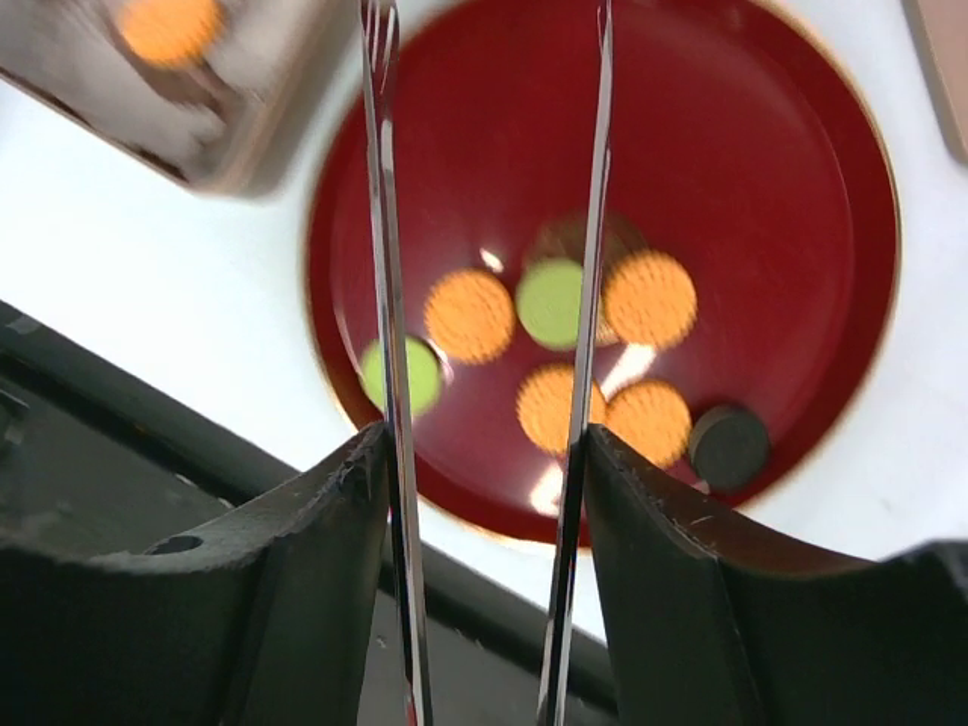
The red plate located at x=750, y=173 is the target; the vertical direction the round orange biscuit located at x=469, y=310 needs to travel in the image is up.
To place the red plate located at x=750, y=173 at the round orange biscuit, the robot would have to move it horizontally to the left in the image.
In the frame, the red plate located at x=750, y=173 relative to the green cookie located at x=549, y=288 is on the right.
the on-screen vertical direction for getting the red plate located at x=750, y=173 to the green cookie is down
